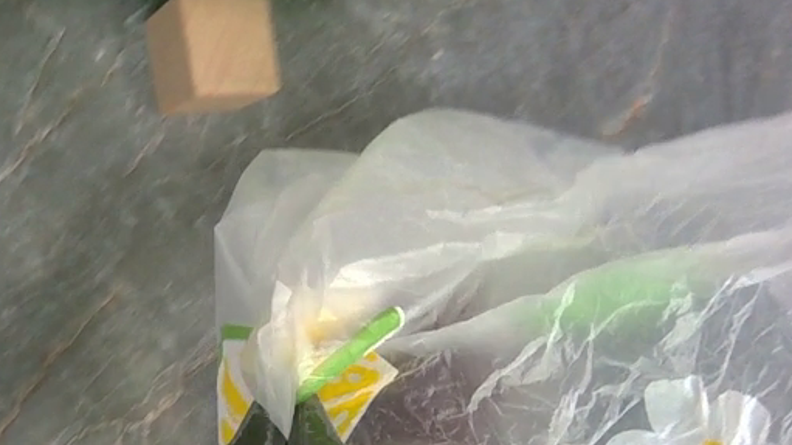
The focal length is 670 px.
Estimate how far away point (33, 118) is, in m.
0.200
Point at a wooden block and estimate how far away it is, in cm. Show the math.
Position in the image: (211, 28)
Edges: (151, 57), (274, 40)
Size in pixels = √((274 - 151)² + (57 - 40)²) = 124 px
Actual size ≈ 3.9 cm
Distance = focal length · actual size / size in pixels = 670 · 3.9 / 124 = 21.1 cm
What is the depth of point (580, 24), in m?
0.348
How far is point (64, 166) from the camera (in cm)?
20.5
